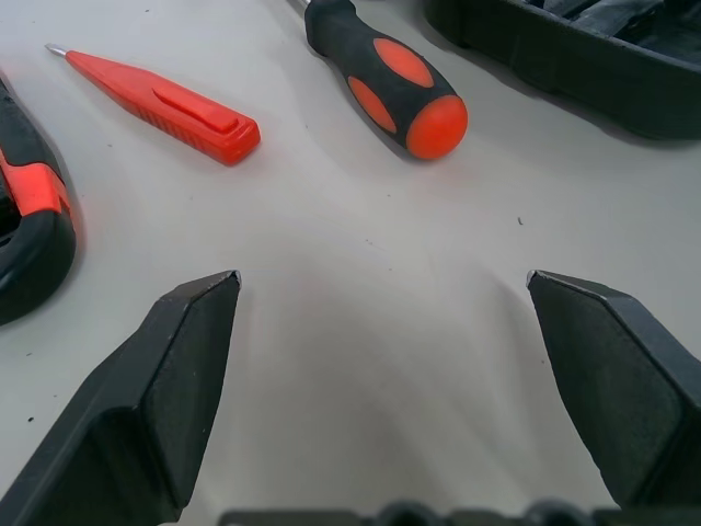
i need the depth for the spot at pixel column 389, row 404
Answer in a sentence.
The camera sees the spot at pixel column 389, row 404 at a depth of 4.2 inches.
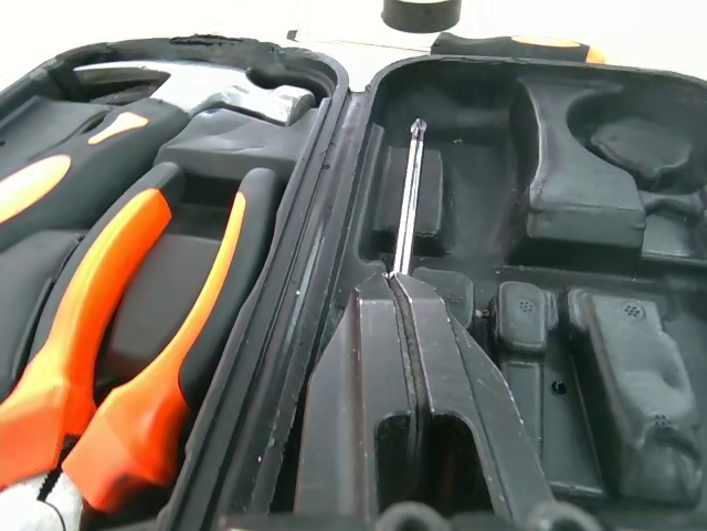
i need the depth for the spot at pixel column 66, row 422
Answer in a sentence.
The camera sees the spot at pixel column 66, row 422 at a depth of 3.7 inches.
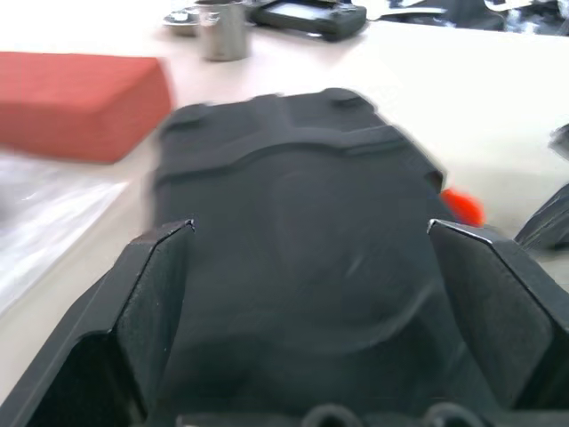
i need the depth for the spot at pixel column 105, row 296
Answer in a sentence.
The camera sees the spot at pixel column 105, row 296 at a depth of 2.5 inches.
